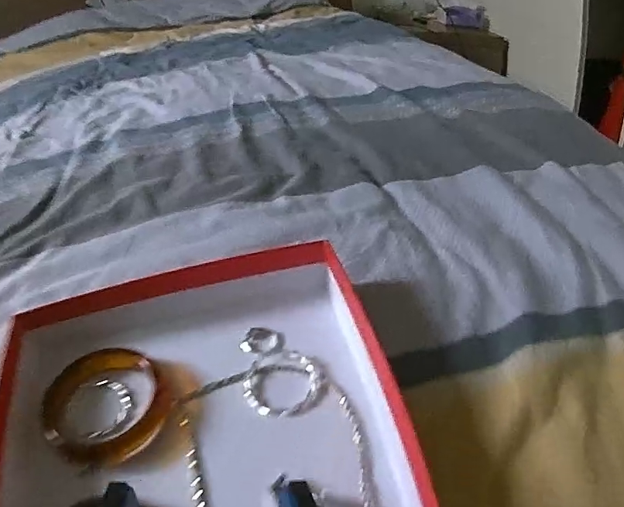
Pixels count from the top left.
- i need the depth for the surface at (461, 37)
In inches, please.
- Depth: 61.2 in.
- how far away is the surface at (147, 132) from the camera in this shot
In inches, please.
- It's 22.2 in away.
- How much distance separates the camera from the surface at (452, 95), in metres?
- Around 0.617 m.
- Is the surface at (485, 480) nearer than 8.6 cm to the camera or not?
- no
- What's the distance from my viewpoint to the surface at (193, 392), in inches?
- That's 9.9 in.
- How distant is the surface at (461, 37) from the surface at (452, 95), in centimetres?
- ~116.3 cm
